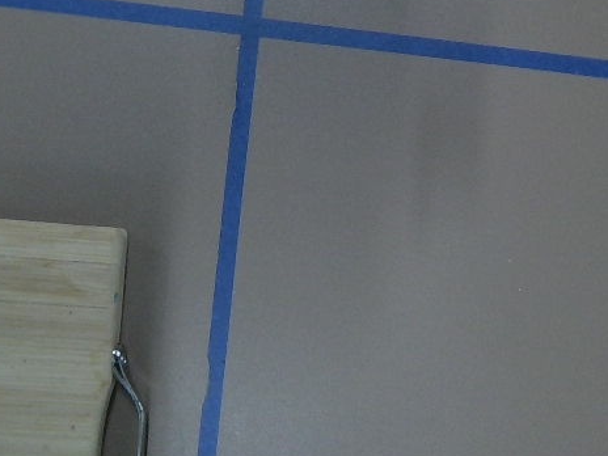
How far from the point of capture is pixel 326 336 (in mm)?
340

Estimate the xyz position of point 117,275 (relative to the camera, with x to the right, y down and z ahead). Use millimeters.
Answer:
(-97, 25, 313)

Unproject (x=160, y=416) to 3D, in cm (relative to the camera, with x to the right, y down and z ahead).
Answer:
(-7.9, 10.3, 33.3)

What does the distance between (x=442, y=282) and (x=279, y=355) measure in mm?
101

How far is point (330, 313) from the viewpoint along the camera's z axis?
34.0cm

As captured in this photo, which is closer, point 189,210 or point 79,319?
point 79,319

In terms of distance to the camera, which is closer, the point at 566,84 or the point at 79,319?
the point at 79,319

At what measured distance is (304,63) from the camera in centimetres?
33.7

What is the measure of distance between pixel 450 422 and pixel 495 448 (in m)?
0.03

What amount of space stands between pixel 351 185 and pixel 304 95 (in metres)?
0.06

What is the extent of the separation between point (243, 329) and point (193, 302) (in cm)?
3.1

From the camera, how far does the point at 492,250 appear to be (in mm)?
347

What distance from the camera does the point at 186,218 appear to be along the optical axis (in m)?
0.33

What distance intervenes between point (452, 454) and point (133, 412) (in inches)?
7.14

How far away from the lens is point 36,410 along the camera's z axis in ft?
1.01

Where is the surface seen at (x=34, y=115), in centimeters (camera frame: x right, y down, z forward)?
(-14.5, -6.0, 32.5)

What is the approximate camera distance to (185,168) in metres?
0.33

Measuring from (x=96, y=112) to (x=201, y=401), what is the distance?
0.17 meters

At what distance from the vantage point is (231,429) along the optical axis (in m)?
0.34

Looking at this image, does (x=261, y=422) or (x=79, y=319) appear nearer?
(x=79, y=319)

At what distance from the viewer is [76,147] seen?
0.33m
